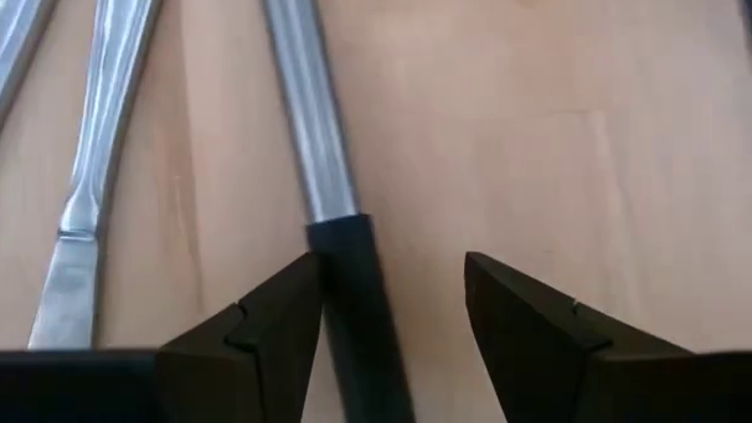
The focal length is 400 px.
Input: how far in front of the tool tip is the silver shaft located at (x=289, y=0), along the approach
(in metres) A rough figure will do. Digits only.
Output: 0.04
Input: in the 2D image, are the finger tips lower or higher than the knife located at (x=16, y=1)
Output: lower
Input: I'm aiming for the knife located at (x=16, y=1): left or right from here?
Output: left
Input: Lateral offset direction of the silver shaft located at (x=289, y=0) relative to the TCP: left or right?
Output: left
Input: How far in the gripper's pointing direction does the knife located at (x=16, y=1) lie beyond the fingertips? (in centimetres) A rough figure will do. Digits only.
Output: 4
